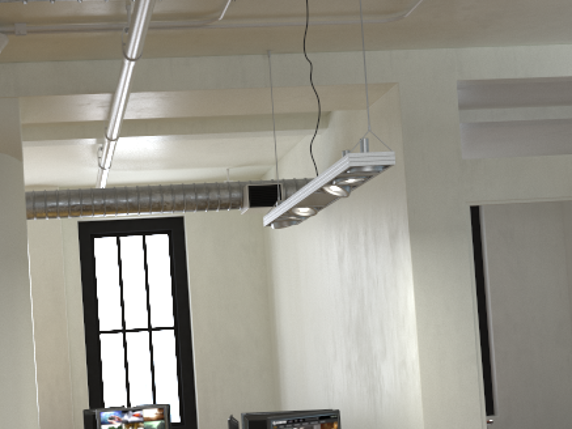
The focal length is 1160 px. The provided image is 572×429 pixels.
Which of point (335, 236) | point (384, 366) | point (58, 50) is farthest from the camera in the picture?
point (335, 236)

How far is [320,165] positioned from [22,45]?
4.98 metres

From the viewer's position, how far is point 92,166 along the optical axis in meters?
15.4

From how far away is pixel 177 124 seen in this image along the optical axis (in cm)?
1305

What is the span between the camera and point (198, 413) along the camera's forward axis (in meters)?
16.9

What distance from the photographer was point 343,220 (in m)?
12.8

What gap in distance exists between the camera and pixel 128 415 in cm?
1276

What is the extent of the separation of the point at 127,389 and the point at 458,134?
26.3 ft

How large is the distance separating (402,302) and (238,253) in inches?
263

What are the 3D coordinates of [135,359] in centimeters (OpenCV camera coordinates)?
(-323, 309, 2453)

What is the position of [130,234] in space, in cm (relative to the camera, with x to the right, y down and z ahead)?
(-234, 30, 1732)

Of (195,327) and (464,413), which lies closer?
(464,413)

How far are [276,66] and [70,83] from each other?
1847mm

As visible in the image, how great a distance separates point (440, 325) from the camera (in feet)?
34.6

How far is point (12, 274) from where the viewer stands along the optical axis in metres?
10.1

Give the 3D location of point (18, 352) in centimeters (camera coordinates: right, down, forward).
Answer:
(-236, 122, 1006)

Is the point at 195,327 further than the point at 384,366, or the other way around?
the point at 195,327

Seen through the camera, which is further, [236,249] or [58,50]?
[236,249]

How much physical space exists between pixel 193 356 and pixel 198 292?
3.15 ft

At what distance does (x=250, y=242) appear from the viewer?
17.4 metres

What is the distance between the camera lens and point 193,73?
410 inches

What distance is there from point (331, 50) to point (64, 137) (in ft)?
11.8

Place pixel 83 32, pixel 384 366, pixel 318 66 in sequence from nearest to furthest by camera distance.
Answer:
1. pixel 83 32
2. pixel 318 66
3. pixel 384 366
